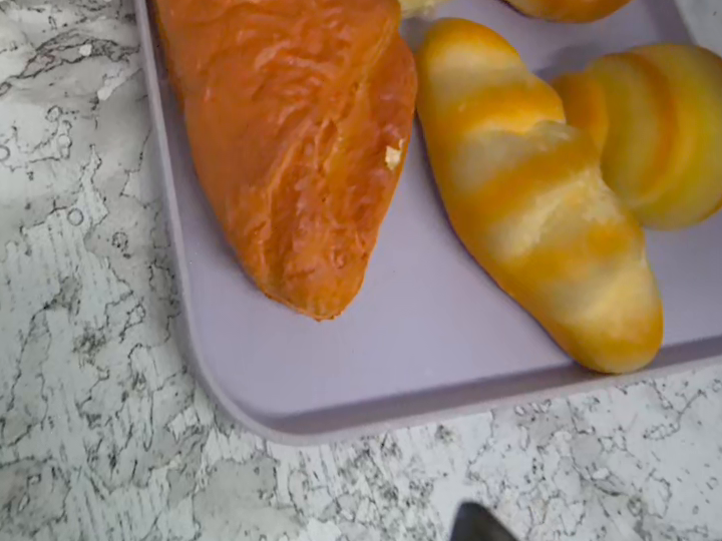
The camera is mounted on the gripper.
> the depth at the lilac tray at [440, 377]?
Approximately 252 millimetres.
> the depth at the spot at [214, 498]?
Approximately 204 millimetres.
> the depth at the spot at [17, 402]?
Approximately 180 millimetres.
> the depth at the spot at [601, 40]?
Approximately 344 millimetres.
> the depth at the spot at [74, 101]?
Approximately 208 millimetres.
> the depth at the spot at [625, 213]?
Approximately 262 millimetres.
